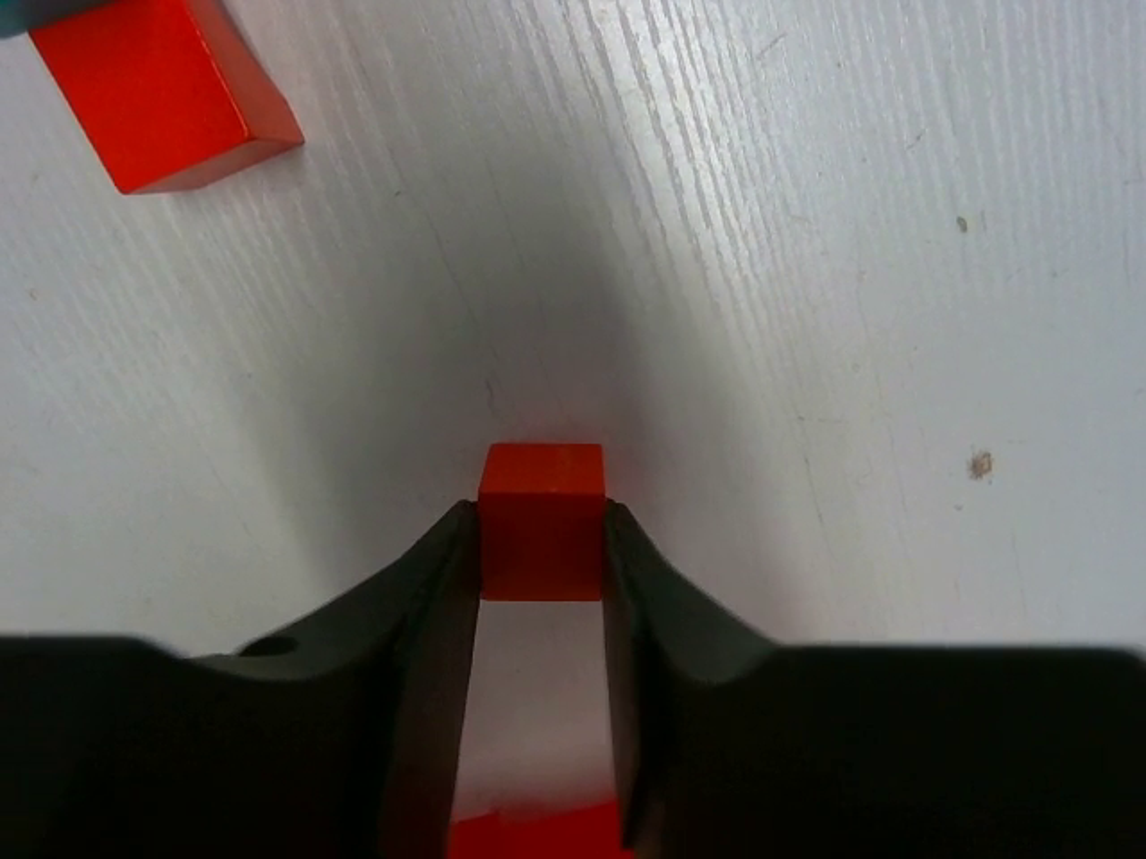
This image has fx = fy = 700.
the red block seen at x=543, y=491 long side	1.3 inches
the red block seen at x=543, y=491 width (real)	0.9 inches
